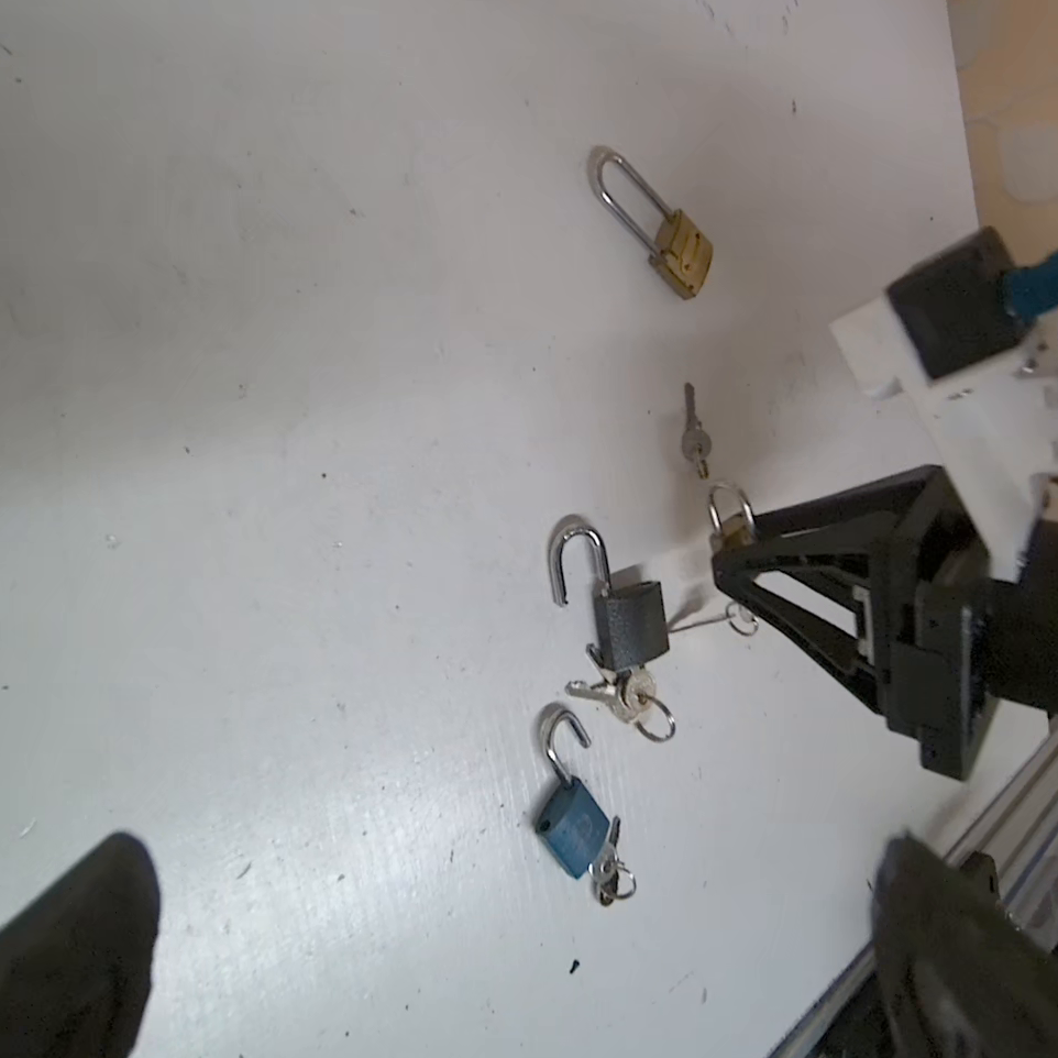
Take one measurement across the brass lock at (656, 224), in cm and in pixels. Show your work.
Real span ~ 7.5 cm
Edge pixels: (593, 150), (704, 281)
Apparent span = sqrt((704 - 593)**2 + (281 - 150)**2) = 172 px
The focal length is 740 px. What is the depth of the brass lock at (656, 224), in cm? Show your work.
Depth = focal length * real span / apparent span = 740 * 7.5 / 172 = 32.3 cm
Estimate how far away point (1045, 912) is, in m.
0.549
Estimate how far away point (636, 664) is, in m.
0.301
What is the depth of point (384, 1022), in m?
0.235
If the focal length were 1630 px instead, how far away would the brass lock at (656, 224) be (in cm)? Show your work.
Depth = focal length * real span / apparent span = 1630 * 7.5 / 172 = 71.1 cm
